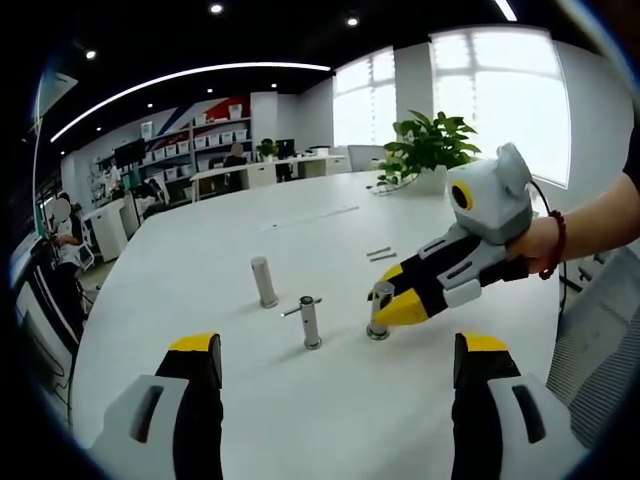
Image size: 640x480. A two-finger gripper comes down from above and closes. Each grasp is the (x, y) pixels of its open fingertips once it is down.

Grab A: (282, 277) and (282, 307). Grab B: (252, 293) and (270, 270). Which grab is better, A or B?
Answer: B

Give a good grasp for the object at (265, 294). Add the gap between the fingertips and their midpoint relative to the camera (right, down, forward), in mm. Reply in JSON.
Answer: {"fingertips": [[242, 279], [286, 284]], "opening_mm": 62, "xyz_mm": [-85, 47, 247]}

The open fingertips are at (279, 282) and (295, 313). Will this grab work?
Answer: No

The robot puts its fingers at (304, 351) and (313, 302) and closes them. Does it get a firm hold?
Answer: Yes

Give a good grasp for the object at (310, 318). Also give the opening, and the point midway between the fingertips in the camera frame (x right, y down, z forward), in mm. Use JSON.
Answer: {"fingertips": [[276, 321], [335, 329]], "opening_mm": 58, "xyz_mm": [-26, 77, 187]}

